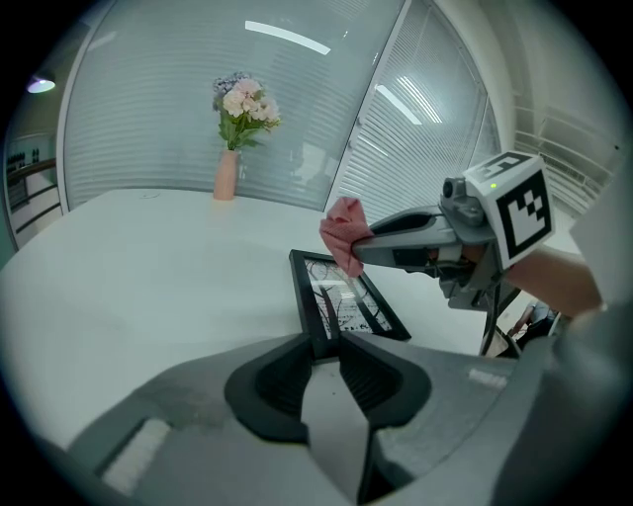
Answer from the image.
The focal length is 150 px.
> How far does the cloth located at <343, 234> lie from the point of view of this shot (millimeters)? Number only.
157
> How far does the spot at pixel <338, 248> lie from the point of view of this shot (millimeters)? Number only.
165
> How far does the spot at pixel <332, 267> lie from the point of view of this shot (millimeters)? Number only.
214
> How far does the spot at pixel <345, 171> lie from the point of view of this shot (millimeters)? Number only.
515
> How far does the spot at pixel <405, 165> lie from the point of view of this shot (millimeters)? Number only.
586
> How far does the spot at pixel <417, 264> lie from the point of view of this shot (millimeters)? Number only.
120
